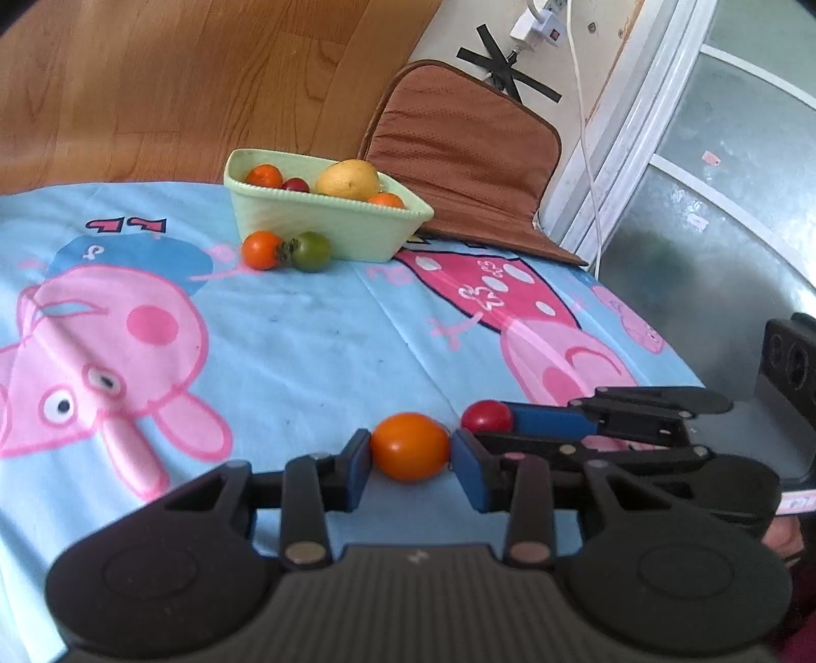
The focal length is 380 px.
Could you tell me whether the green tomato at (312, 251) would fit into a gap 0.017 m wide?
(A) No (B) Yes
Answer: A
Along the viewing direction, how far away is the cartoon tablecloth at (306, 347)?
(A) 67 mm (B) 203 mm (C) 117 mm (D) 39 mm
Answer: B
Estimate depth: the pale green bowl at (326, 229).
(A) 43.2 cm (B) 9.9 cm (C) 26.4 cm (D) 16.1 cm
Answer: C
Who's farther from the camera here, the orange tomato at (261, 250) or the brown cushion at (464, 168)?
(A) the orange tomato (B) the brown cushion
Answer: B
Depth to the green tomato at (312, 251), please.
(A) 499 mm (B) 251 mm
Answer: B
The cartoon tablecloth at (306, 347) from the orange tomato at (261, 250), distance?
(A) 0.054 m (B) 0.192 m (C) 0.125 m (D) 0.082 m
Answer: D
